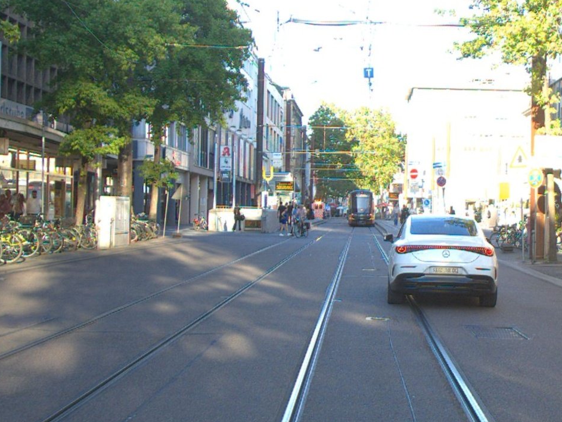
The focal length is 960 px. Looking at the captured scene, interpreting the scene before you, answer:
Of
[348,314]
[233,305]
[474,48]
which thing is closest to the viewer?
[348,314]

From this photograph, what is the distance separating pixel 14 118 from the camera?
33.1 meters

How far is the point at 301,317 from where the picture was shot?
13.6 metres

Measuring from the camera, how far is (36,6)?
3061 centimetres

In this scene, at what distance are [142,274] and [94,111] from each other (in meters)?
10.8

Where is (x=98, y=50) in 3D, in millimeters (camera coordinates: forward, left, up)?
(30226, 5515, 4667)

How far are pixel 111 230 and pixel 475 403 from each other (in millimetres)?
26237

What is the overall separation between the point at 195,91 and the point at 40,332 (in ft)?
90.3

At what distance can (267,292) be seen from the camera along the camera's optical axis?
18.1 meters

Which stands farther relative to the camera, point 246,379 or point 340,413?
point 246,379

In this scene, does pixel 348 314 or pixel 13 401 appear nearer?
pixel 13 401

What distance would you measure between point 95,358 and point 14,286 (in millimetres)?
8345

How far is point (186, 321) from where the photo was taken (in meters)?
13.6

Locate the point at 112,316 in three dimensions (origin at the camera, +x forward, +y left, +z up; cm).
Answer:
(1426, 241, -144)

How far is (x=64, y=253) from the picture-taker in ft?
93.1

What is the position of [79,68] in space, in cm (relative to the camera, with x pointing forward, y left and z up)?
(2906, 584, 397)

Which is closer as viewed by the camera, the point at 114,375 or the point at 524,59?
the point at 114,375

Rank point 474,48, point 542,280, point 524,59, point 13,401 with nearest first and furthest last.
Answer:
point 13,401 < point 542,280 < point 524,59 < point 474,48

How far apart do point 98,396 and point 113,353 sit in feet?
8.40

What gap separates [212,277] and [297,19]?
14.8 meters

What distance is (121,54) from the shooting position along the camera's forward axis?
2925 centimetres

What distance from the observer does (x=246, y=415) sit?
7239mm

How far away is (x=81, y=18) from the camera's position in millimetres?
30320
